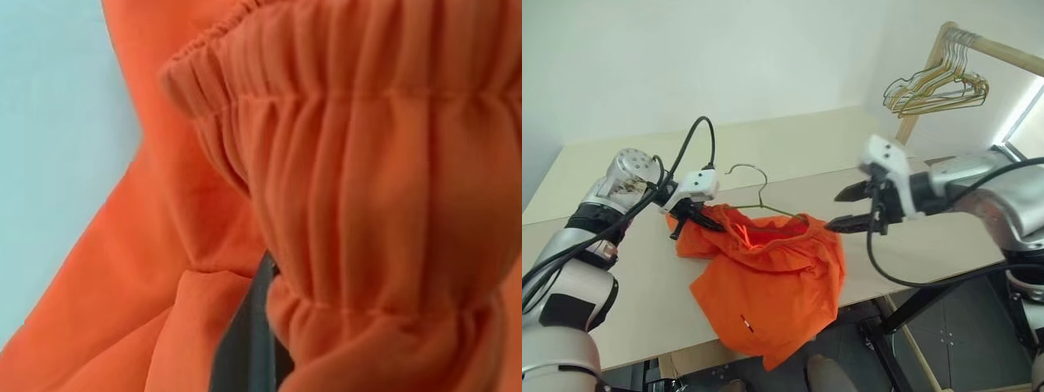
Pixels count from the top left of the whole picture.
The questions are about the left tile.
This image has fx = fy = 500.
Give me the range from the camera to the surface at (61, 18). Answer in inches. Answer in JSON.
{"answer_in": 8.7}

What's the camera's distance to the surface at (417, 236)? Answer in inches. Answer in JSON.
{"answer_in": 2.6}

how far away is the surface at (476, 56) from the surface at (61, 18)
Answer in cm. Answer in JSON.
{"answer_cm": 20.5}

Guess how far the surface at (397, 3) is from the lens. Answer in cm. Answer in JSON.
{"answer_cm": 6.2}

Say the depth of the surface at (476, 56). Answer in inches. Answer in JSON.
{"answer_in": 2.5}

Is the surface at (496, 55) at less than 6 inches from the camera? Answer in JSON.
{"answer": true}

